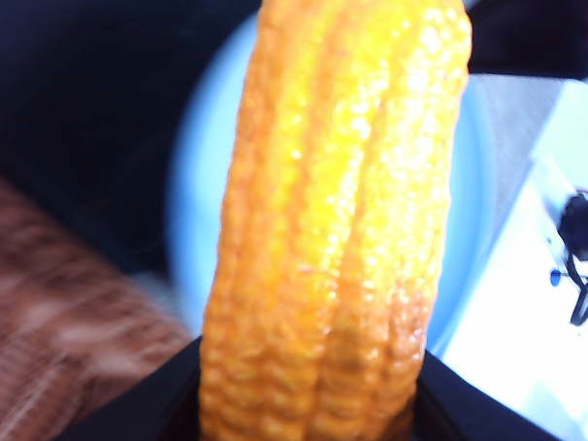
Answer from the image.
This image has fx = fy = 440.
[request] Estimate the distance from the camera to the point at 231,389.
[reply] 0.076 meters
[request] The corn located at 334,232 — depth?
[reply] 0.072 meters
[request] Camera distance of the point at 19,265?
[reply] 0.178 meters
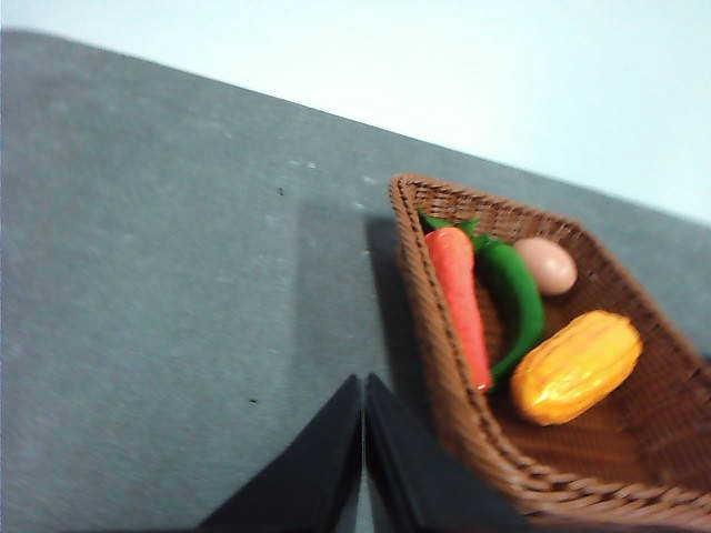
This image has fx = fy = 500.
[request] Estimate the distance from the camera to the basket located at 444,368.
[reply] 0.239 meters
[request] The red carrot located at 461,301 — depth?
[reply] 0.332 meters
[request] Camera distance of the point at 194,337?
[reply] 0.290 meters
